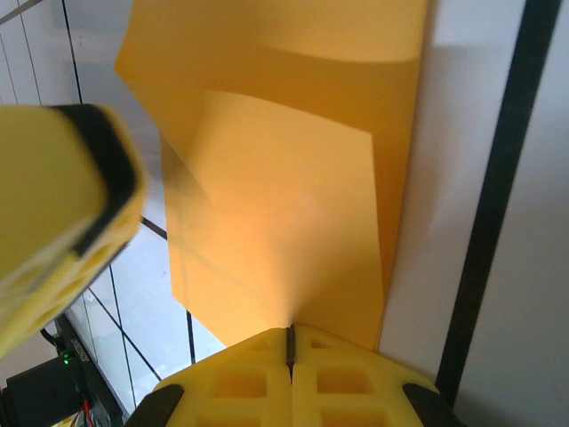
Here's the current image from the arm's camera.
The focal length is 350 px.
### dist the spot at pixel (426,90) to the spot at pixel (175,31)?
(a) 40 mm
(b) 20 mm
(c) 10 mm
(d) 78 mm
d

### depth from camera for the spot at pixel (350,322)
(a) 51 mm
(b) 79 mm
b

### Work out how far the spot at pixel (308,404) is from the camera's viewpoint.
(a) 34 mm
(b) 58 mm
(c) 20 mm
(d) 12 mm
b

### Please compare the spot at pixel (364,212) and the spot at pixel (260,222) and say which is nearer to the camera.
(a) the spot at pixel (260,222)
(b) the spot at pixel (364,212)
b

